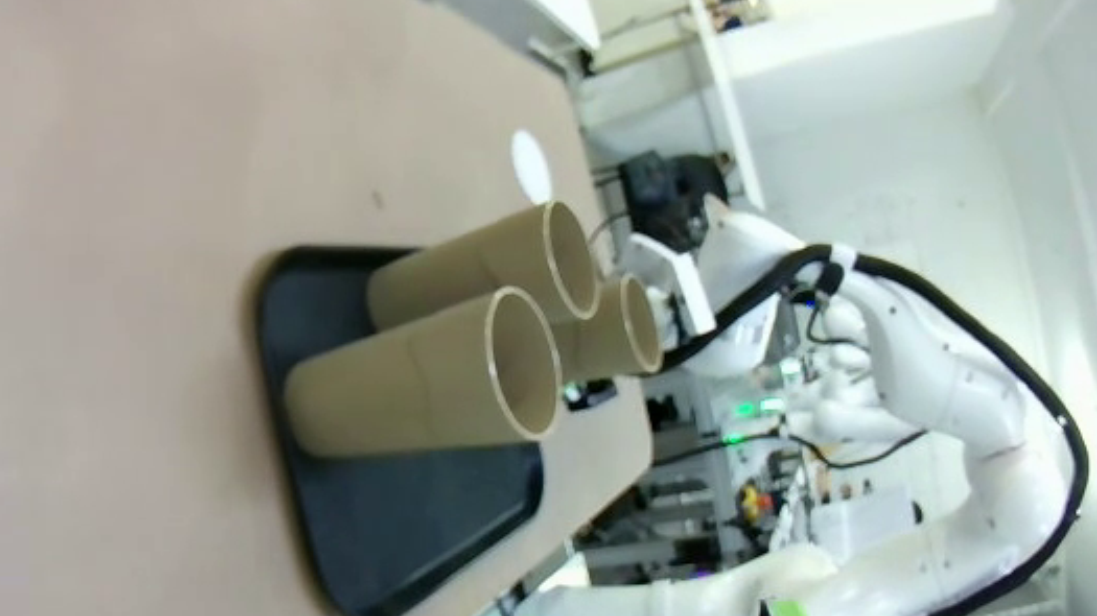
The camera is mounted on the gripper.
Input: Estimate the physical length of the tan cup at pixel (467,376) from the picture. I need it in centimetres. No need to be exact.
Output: It's 17 cm long.
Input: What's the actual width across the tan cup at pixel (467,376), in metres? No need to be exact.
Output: Roughly 0.07 m.
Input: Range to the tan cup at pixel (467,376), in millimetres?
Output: Roughly 389 mm.
